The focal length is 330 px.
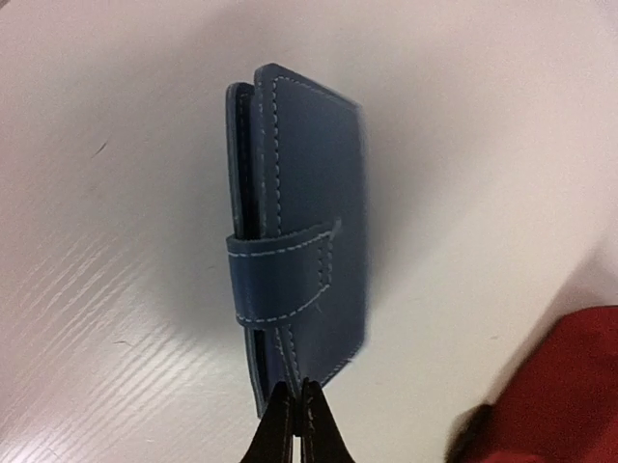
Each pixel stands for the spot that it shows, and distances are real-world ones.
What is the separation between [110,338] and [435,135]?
0.200m

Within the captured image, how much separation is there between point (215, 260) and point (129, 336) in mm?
57

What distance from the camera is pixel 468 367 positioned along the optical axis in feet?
0.625

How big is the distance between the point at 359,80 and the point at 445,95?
0.056 m

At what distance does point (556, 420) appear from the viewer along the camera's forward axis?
0.453ft

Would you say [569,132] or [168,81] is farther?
[569,132]

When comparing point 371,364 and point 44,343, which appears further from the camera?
point 371,364

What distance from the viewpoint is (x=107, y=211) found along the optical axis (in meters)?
0.130

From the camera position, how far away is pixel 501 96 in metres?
0.182

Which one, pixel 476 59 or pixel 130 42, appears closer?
pixel 130 42

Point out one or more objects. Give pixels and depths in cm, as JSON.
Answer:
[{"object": "wallet", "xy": [300, 242], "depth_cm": 8.3}]

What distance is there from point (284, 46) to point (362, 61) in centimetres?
4.2

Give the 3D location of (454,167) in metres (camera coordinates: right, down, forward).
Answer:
(0.089, -0.034, 0.174)

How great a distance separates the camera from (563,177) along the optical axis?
20.5cm

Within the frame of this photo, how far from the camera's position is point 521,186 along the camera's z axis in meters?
0.191

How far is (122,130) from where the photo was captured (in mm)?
129

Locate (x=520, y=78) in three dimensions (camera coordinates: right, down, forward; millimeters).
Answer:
(161, -108, 187)

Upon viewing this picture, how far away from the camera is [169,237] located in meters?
0.138
